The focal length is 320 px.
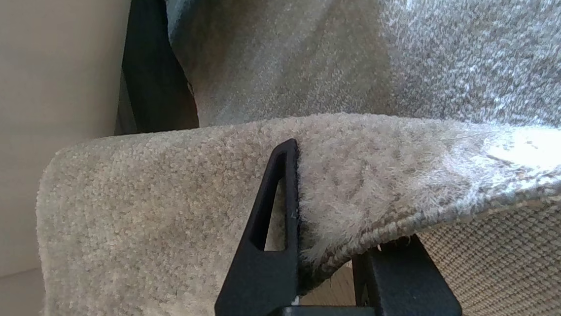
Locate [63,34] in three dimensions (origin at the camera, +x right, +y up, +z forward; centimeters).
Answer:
(-17.2, 9.8, 26.2)

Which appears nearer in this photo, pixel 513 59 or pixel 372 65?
pixel 513 59

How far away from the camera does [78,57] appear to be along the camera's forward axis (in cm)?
28.3

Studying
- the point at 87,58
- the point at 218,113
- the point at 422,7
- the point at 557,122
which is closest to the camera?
the point at 557,122

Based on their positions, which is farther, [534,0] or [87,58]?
[87,58]

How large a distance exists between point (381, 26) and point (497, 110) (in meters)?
0.108

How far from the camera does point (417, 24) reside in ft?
0.708

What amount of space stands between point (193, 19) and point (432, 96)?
479 millimetres

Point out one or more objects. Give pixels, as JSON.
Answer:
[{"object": "woven beige backing", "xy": [521, 262]}]

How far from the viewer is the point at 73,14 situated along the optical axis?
0.825 feet

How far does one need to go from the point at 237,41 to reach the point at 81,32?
0.708ft

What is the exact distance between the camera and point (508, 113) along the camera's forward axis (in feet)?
0.574

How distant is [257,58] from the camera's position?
0.409 meters

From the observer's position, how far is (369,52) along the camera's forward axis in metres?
0.256

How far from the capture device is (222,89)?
0.512 m

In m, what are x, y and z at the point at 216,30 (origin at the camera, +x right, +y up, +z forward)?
(-0.098, 0.196, 0.498)

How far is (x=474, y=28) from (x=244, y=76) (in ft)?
1.018

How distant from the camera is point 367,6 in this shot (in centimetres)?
25.1
